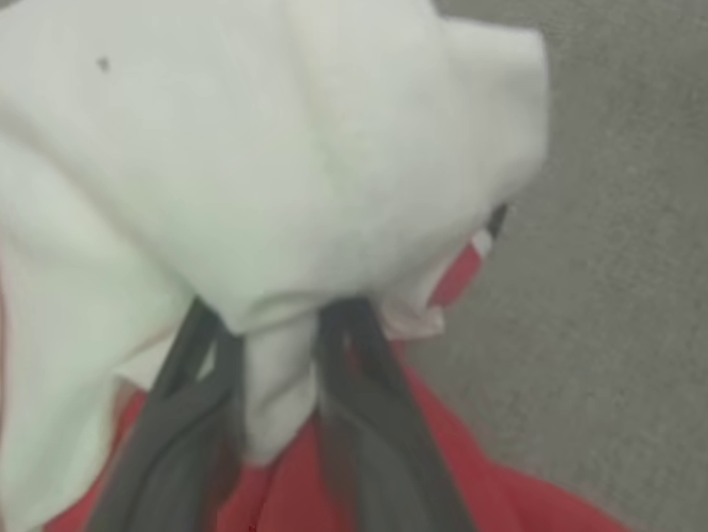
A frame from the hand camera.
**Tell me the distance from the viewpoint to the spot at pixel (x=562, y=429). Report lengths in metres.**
0.172 m

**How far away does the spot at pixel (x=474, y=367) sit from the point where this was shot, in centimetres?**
17.9 cm

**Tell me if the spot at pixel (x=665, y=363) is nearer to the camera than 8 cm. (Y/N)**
N

